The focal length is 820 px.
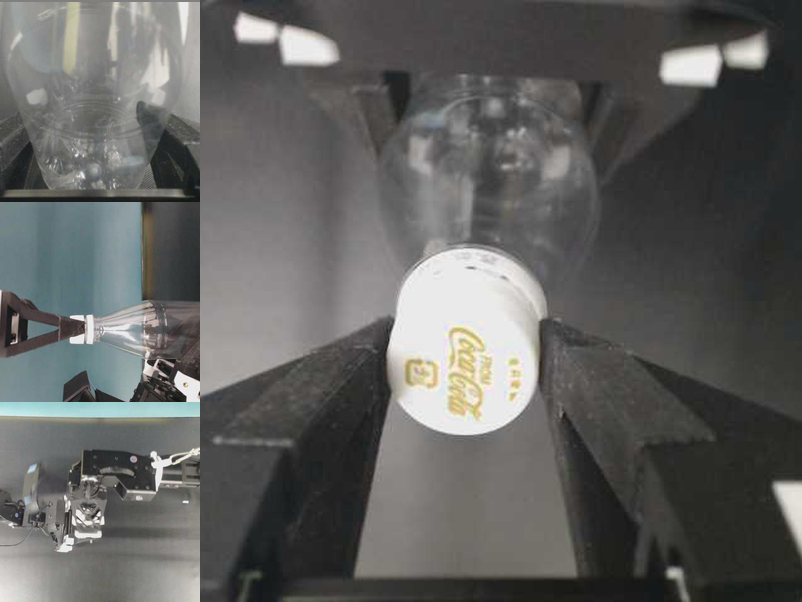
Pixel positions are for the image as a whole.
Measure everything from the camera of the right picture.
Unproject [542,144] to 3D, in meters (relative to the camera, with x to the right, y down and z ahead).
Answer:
(0.011, -0.042, 0.222)

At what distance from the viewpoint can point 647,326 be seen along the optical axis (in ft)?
1.27

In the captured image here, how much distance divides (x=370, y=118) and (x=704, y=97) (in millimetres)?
152

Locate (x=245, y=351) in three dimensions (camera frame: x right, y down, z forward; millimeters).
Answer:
(-127, 25, 401)

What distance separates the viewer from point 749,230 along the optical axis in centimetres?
36.4

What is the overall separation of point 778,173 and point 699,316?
73 millimetres

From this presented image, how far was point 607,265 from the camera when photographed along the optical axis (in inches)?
14.71

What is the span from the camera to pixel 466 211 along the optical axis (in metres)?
0.21

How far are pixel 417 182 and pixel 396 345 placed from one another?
0.07 metres

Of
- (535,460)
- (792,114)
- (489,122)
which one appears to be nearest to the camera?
(489,122)

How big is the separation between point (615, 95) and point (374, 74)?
0.07 m

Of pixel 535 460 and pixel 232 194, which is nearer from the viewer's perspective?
pixel 232 194

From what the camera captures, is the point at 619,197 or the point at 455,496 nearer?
the point at 619,197

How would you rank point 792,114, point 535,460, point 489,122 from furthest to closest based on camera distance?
point 535,460 → point 792,114 → point 489,122

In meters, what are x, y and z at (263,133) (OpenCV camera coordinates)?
(-0.103, -0.073, 0.351)

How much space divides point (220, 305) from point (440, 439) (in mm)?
130

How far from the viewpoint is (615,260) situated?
1.221ft

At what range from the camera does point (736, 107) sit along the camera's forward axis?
34.0 centimetres

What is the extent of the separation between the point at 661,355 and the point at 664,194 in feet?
0.27

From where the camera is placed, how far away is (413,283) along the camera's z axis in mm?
180

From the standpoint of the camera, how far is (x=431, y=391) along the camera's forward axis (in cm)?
17.4

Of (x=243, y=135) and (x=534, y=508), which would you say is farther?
(x=534, y=508)

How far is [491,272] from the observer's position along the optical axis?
179mm
